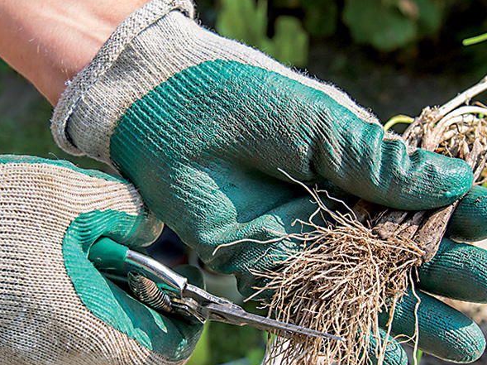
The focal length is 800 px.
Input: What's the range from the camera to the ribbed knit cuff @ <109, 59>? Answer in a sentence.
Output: That's 38.0 centimetres.
